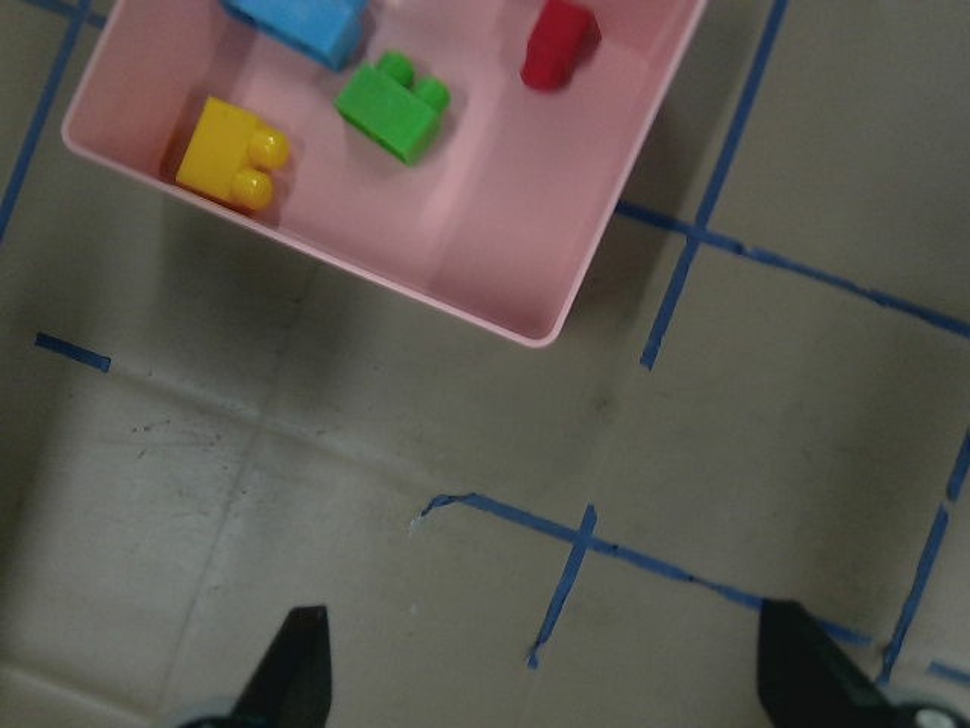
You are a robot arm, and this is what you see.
Project the fingertip-to-yellow block at (234, 144) vector onto the approach axis: how long is it?
Options: 6.8 inches | 13.6 inches
Answer: 13.6 inches
What is the vertical displacement of the yellow block at (234, 144) from the gripper axis in the end effector's frame?
Options: 6.8 inches up | 6.8 inches down
Answer: 6.8 inches up
Which direction and how far sideways to align the fingertips with the yellow block at (234, 144)?
Options: 7.4 inches left | 7.4 inches right
Answer: 7.4 inches left
